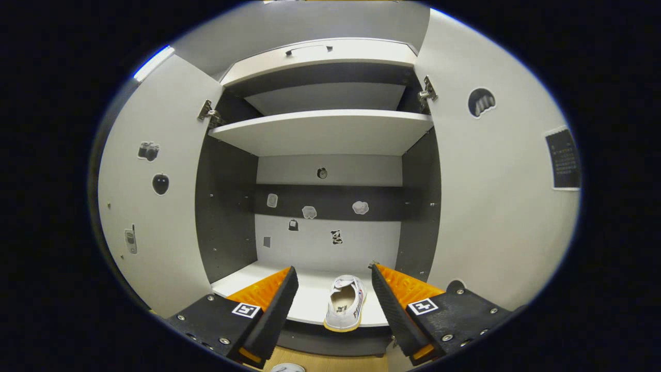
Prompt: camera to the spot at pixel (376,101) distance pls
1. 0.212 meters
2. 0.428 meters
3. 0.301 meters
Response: 2.

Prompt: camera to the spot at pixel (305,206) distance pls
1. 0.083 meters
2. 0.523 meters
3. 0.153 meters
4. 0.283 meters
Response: 2.

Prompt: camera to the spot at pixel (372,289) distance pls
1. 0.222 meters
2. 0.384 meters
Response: 2.

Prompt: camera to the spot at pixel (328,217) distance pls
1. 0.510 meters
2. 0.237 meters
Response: 1.

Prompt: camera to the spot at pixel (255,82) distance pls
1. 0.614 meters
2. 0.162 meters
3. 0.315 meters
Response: 3.

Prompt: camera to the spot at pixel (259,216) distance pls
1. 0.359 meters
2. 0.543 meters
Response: 2.

